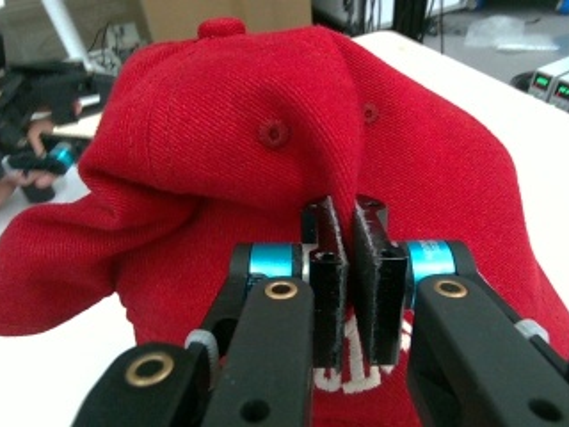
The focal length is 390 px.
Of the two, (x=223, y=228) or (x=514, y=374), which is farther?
(x=223, y=228)

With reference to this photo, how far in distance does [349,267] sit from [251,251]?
0.030 m

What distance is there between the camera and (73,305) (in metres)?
0.161

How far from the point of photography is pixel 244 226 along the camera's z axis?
0.426ft

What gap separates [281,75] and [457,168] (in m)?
0.076

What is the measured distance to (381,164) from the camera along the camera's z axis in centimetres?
13.1

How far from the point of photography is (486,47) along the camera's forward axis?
6.495 ft

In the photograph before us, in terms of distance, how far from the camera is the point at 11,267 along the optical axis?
0.136m

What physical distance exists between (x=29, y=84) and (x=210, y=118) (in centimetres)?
28.5

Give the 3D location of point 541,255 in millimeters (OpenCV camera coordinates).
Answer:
(186, 30, 270)

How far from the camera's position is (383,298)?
0.265 ft

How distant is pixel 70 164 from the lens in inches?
10.13

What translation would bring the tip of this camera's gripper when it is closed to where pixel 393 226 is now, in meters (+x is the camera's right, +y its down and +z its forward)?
(0.024, -0.002, 0.019)

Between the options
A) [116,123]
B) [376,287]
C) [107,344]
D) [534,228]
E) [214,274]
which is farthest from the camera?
[534,228]

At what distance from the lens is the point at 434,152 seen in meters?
0.134

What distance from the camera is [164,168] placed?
0.100 metres

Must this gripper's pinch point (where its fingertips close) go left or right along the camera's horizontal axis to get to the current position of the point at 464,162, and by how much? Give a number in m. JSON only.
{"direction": "right", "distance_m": 0.052}

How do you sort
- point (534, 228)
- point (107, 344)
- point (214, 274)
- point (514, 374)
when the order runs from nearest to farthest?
1. point (514, 374)
2. point (214, 274)
3. point (107, 344)
4. point (534, 228)

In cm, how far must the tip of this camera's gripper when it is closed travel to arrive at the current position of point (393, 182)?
3.5

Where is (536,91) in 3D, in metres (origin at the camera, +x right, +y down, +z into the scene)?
(0.971, -0.470, 1.440)

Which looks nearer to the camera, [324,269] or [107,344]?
[324,269]

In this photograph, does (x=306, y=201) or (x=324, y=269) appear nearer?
(x=324, y=269)

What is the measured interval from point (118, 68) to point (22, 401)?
1.962 m

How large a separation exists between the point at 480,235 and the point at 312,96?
0.082 m

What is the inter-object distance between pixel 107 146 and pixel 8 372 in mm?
217

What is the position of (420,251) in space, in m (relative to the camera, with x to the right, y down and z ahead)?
(0.029, 0.008, 0.083)

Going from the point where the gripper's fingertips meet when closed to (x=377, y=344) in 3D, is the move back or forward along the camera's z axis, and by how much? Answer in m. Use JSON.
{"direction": "back", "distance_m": 0.027}
